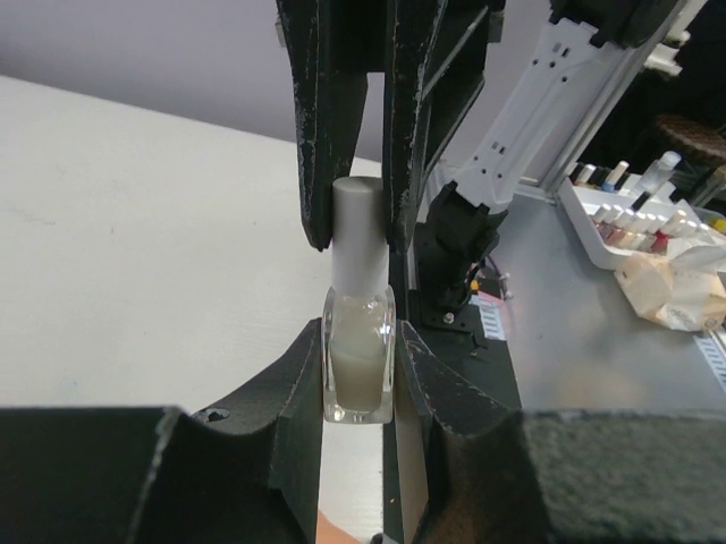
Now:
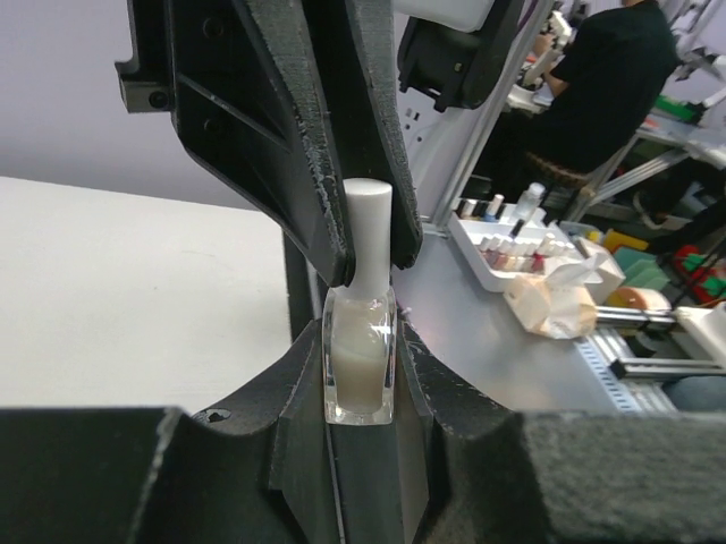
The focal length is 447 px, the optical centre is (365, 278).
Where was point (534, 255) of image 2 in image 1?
[657, 234]
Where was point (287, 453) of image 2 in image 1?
on the gripper
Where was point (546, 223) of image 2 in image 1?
[673, 200]
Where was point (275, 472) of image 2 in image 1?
on the gripper
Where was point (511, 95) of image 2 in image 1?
[650, 54]
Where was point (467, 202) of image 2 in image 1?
[585, 167]
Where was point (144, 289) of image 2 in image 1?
[242, 223]
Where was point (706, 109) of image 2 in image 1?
out of view
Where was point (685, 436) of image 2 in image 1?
on the gripper
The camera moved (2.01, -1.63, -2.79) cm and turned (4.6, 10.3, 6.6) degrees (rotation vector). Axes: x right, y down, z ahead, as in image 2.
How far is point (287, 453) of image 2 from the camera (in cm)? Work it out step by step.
In image 1: it moves with the camera, so can't triangulate
Estimated depth ~ 6.5 cm
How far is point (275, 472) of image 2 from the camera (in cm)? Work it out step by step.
In image 1: it moves with the camera, so can't triangulate
Estimated depth ~ 5.7 cm
